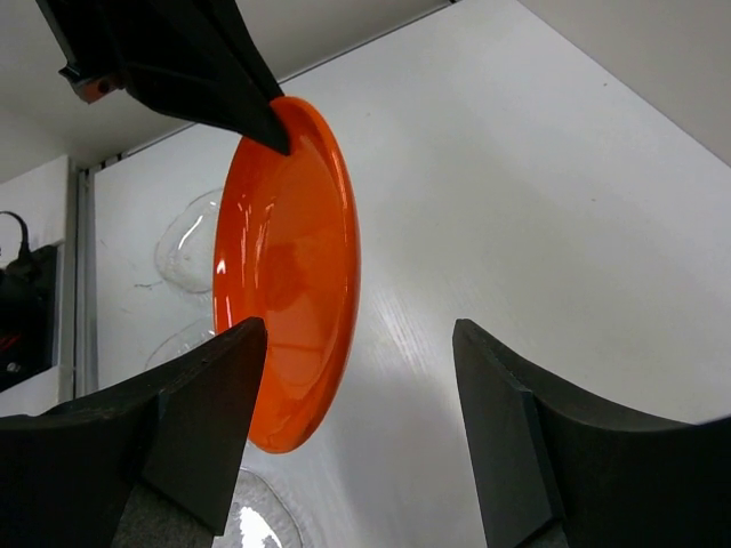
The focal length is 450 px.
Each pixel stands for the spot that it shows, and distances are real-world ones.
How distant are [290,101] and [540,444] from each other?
0.527 ft

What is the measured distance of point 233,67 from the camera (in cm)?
18.6

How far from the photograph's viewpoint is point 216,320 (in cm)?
24.7

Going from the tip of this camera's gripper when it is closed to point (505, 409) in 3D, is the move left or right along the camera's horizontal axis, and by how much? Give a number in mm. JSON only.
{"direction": "right", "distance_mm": 31}

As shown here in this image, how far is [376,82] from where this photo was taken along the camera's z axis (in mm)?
646

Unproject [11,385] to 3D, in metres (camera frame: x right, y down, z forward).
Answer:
(-0.416, 0.131, 0.507)

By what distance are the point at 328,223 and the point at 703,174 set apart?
0.445m

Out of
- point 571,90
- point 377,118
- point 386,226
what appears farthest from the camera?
point 377,118

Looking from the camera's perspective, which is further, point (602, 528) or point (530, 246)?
point (530, 246)

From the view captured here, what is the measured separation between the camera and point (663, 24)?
0.446 meters

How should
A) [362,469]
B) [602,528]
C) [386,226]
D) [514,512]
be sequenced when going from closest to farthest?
[602,528]
[514,512]
[362,469]
[386,226]

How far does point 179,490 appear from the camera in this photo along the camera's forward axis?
0.281 feet

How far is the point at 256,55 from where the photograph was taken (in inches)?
7.60

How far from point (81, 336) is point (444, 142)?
0.498 meters

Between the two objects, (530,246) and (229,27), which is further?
(530,246)

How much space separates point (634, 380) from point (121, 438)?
1.303 ft

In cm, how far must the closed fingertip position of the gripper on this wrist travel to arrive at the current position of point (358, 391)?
28.4

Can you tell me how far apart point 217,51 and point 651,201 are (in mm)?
433

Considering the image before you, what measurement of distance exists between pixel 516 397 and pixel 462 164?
47.8cm

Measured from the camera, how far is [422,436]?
38.3 cm

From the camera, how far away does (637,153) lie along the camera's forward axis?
0.479 meters

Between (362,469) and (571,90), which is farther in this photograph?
(571,90)

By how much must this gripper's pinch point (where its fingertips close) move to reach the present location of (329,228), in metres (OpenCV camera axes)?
(-0.013, -0.036, 0.035)

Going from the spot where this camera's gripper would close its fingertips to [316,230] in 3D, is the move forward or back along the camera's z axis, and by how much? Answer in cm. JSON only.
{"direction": "forward", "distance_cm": 4.5}

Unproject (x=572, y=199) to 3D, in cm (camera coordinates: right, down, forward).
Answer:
(20.7, -7.5, 46.9)

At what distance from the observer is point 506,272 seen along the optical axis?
444 millimetres

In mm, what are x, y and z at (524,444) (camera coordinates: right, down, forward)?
(26, 30, 76)
